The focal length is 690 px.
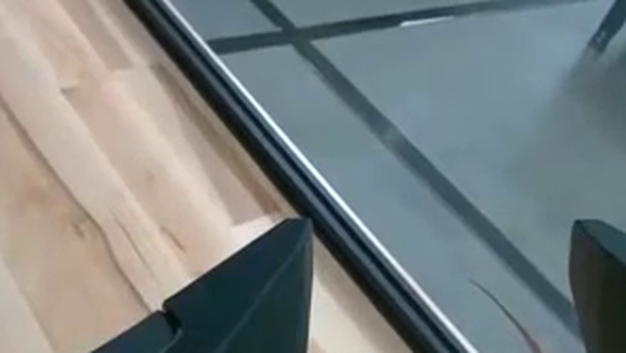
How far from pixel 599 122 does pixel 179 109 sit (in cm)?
225.8

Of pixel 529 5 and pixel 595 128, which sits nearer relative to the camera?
pixel 595 128

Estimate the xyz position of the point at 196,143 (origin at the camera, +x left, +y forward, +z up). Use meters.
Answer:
(0.084, 0.528, 0.025)

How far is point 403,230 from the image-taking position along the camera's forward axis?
1790 millimetres

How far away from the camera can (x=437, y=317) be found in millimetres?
458

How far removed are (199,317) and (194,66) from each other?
20.34 inches

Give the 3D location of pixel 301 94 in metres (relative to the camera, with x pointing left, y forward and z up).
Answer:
(0.029, 2.062, 0.244)

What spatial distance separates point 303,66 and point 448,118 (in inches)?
19.33

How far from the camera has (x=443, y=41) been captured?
255.2 cm

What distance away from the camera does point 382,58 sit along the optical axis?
2.34 metres

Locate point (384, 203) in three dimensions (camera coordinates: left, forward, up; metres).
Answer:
(-0.193, 1.839, -0.069)

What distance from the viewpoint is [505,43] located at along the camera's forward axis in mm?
2691

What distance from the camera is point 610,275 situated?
0.09 metres

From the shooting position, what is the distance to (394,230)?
178.3 cm

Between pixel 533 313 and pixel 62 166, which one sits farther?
pixel 533 313

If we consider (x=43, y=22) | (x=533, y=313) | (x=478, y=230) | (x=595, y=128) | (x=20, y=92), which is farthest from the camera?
(x=595, y=128)

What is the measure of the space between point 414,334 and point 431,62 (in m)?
2.05

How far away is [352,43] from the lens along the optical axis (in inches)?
92.45

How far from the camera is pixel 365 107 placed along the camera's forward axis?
211.3 cm

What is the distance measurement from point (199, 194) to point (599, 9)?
10.529ft

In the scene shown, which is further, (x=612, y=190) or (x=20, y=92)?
(x=612, y=190)

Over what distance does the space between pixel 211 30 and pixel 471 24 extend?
1112 millimetres

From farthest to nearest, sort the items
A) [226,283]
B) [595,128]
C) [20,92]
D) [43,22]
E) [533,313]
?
[595,128]
[533,313]
[43,22]
[20,92]
[226,283]
